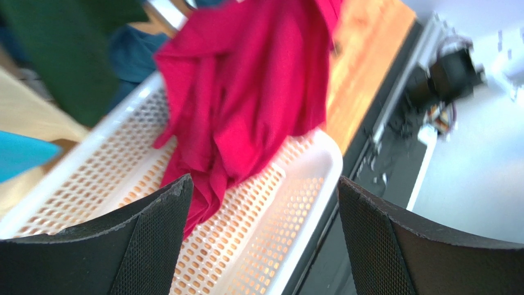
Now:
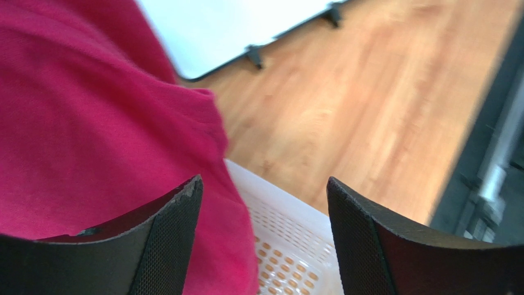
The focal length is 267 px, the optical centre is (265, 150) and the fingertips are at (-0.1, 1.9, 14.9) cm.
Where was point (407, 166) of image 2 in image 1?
[339, 115]
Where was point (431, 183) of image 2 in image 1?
[350, 129]
